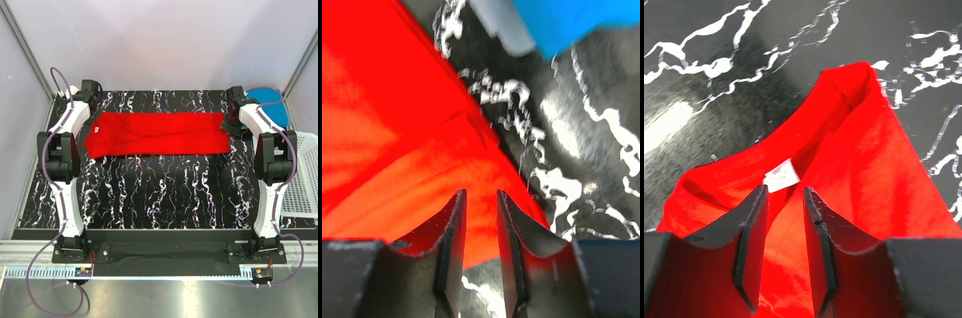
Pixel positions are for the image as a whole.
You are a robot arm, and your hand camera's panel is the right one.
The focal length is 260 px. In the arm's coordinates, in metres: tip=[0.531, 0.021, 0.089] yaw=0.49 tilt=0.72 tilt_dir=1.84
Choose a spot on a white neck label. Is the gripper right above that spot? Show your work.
White neck label: pixel (779, 178)
Where the gripper would land: (771, 172)
Gap right in the image ≈ 0.006 m
Gap up in the image ≈ -0.004 m
Image right, in the arm's axes = (cos(yaw), sin(yaw)) = (cos(0.49), sin(0.49)) = (0.882, 0.471)
Image up, in the arm's axes = (-sin(yaw), cos(yaw)) = (-0.471, 0.882)
Move = gap right · image right + gap up · image up = 0.006 · (0.882, 0.471) + (-0.004) · (-0.471, 0.882) = (0.007, -0.001) m
New position = tip + move = (0.531, 0.021) + (0.007, -0.001) = (0.538, 0.020) m
Length of the move = √(0.007² + (-0.001)²) = 0.007 m
Lined up (within 0.02 m)? 0.007 < 0.02, so yes
